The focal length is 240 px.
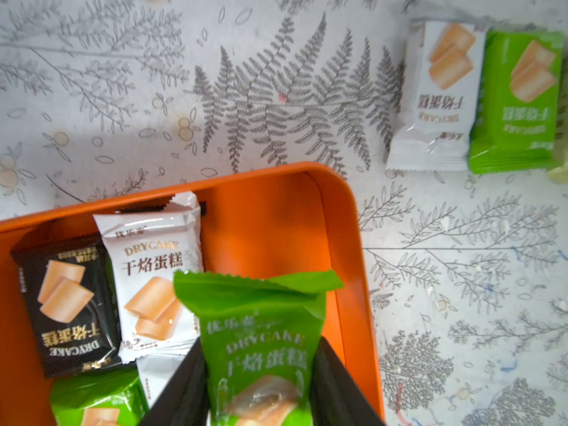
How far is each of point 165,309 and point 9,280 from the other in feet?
0.273

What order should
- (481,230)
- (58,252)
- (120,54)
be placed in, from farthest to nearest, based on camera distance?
(481,230) > (120,54) > (58,252)

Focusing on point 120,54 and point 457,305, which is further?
point 457,305

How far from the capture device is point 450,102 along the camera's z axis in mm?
155

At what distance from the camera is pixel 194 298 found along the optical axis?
2.76 inches

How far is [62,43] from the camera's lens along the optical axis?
0.432ft

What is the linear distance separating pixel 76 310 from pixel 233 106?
5.60 inches

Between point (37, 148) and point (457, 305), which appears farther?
point (457, 305)

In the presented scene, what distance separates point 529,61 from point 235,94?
17.8 cm

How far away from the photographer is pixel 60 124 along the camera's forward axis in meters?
0.136

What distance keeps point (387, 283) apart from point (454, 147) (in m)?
0.094

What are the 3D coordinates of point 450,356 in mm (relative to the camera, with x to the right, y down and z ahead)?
(124, 101, 193)

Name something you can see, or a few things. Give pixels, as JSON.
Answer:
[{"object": "storage box", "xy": [351, 251]}]

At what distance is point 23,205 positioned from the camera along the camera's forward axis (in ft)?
0.453

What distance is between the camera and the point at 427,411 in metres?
0.196

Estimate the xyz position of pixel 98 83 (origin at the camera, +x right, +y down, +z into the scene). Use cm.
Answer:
(-11.5, -7.5, 13.7)

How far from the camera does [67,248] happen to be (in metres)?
0.117

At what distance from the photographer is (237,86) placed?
5.88 inches
